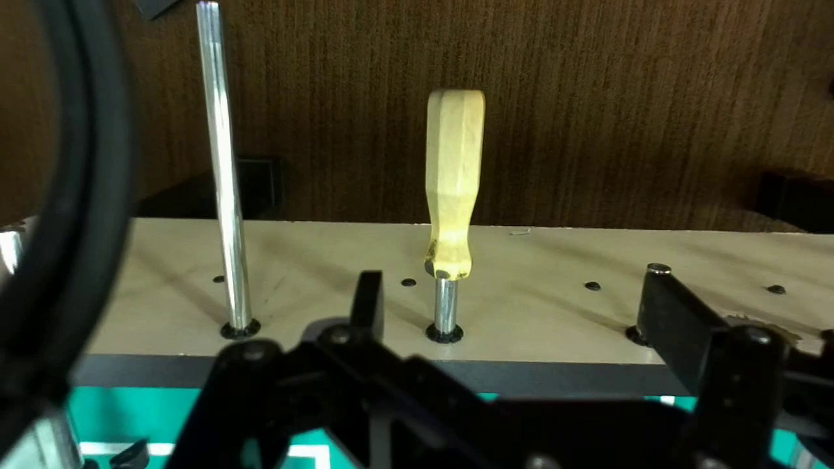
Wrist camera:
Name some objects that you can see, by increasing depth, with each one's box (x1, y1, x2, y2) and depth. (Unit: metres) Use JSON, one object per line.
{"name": "yellow handle screwdriver", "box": [425, 90, 485, 343], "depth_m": 0.280}
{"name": "silver metal rod", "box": [196, 1, 252, 330], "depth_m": 0.296}
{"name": "silver metal rod", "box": [435, 279, 457, 334], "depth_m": 0.326}

